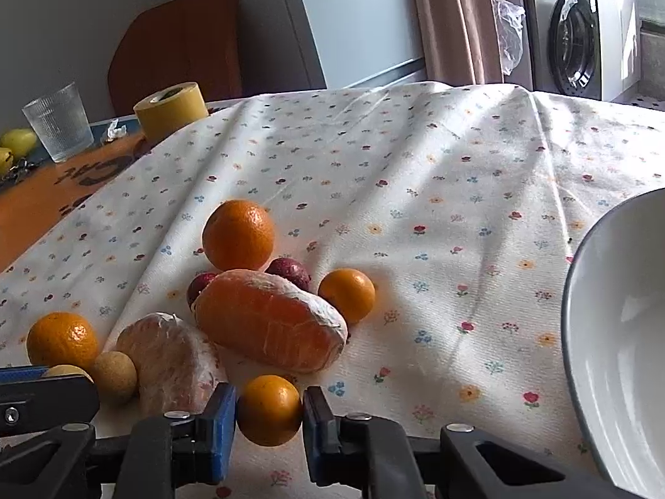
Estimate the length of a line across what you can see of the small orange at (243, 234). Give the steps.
Physical size ≈ 4.1 cm
Edge pixels: (202, 234), (274, 234)
Size in pixels = 274 - 202 = 72 px
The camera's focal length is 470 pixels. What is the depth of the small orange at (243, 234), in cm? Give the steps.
Distance from the camera = focal length * physical size / size in pixels = 470 * 4.1 / 72 = 26.8 cm
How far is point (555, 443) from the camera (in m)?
0.135
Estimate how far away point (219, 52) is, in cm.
96.2
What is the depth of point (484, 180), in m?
0.274
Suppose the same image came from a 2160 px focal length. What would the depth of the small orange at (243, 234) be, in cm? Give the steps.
Distance from the camera = focal length * physical size / size in pixels = 2160 * 4.1 / 72 = 123.0 cm
